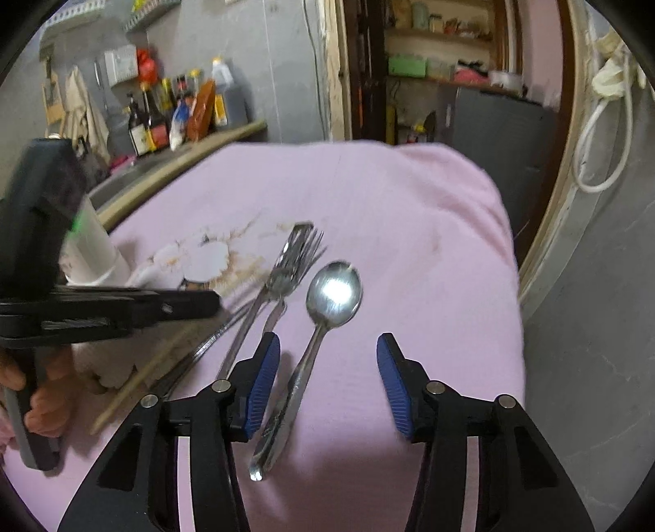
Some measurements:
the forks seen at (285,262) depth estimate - 18.6 centimetres
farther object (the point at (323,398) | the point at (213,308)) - the point at (213,308)
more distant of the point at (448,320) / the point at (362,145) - the point at (362,145)
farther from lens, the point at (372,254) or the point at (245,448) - the point at (372,254)
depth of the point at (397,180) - 25.8 centimetres
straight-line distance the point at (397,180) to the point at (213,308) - 22.5 centimetres
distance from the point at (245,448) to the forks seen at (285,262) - 13.0 centimetres
